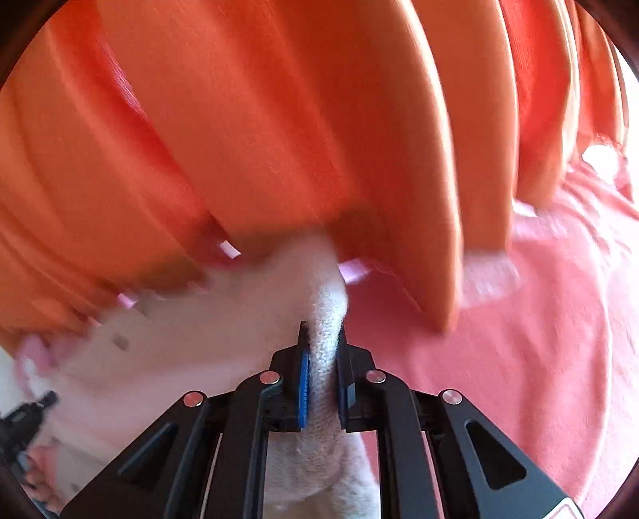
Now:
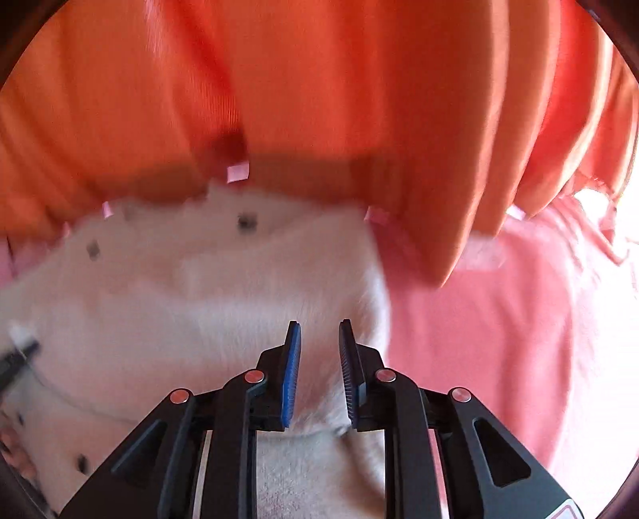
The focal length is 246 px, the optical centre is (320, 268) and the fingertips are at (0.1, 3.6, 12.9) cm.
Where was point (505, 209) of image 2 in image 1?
[507, 214]
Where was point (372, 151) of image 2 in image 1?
[344, 203]
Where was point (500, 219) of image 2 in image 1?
[506, 228]
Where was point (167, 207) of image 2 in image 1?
[174, 290]
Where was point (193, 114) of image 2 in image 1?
[168, 209]
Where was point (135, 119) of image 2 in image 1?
[122, 226]
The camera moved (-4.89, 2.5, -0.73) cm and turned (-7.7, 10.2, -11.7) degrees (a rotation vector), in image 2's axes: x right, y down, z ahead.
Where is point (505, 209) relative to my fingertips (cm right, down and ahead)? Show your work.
Same point in image 1: (507, 214)
Lens distortion: too large to triangulate
Estimated depth ≈ 18.3 cm
Right of the camera ≈ 17.7 cm
Down from the camera ≈ -5.6 cm
From the fingertips = (right, down, depth) - fingertips = (17.7, -5.6, 18.3) - (0.1, 3.6, 12.9) = (17.6, -9.2, 5.4) cm
Between the fingers? no
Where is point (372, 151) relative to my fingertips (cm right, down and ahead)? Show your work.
Same point in image 1: (344, 203)
Lens distortion: too large to triangulate
Estimated depth ≈ 18.9 cm
Right of the camera ≈ 4.4 cm
Down from the camera ≈ -9.9 cm
From the fingertips = (right, down, depth) - fingertips = (4.4, -9.9, 18.9) - (0.1, 3.6, 12.9) = (4.3, -13.5, 6.0) cm
Between the fingers? no
